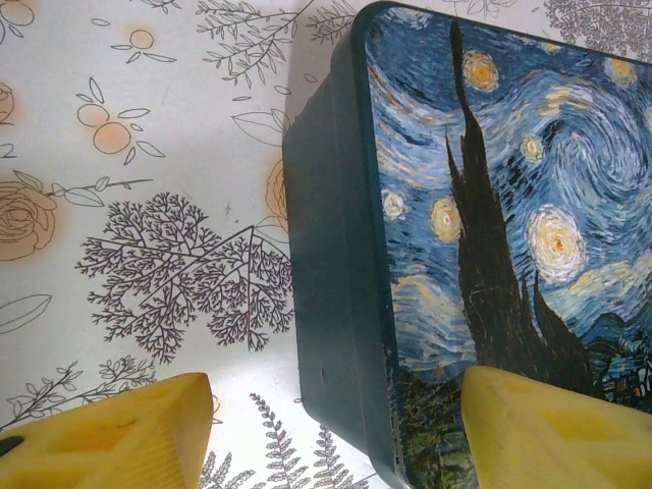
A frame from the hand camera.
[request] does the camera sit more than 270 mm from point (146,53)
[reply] No
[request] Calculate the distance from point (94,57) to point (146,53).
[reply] Roughly 18 mm
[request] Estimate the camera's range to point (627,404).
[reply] Roughly 116 mm
